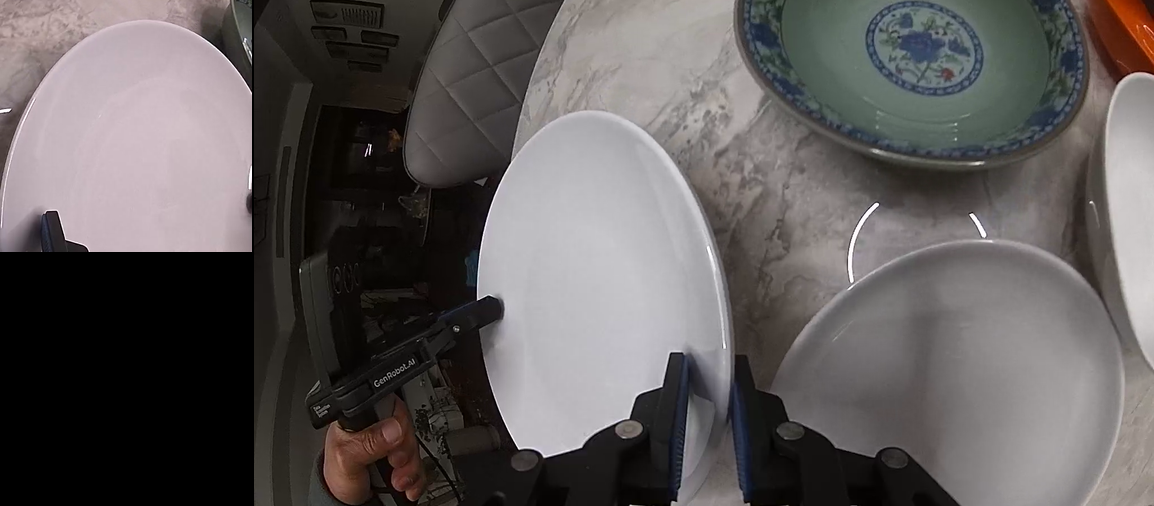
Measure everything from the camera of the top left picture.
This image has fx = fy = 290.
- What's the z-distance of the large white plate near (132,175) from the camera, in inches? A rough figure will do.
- about 6 inches
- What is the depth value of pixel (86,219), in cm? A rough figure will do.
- about 13 centimeters
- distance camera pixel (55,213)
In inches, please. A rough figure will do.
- about 4 inches
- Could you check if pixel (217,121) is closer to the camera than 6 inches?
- nope
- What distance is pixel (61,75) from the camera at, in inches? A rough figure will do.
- about 5 inches
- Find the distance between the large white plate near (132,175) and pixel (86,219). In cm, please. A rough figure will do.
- about 4 centimeters
